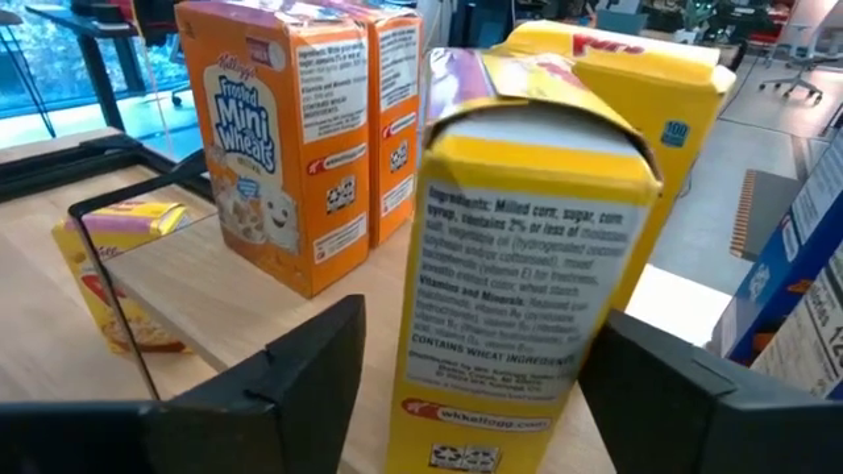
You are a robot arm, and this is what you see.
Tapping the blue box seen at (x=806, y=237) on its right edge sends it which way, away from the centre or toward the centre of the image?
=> Toward the centre.
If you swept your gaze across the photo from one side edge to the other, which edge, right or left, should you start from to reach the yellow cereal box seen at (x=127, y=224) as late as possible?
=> Right.
